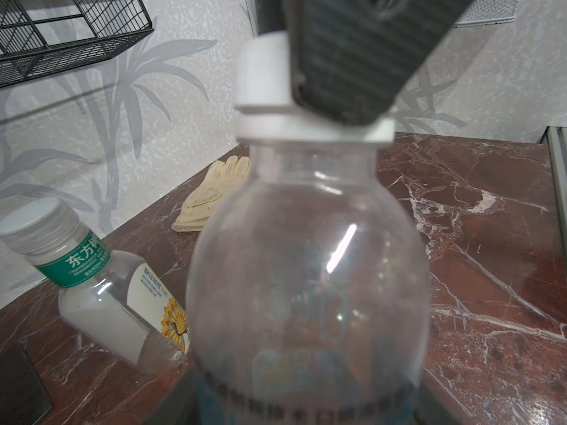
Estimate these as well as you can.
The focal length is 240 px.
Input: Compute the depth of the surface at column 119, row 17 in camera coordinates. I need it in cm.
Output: It's roughly 47.7 cm from the lens.
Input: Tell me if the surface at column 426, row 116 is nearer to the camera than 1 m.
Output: yep
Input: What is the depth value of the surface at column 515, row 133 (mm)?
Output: That's 511 mm.
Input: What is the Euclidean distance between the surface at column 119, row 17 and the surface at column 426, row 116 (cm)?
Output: 70.8 cm or so.
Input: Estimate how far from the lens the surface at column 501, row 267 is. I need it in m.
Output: About 0.283 m from the camera.
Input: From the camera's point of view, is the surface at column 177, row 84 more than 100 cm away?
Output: nope
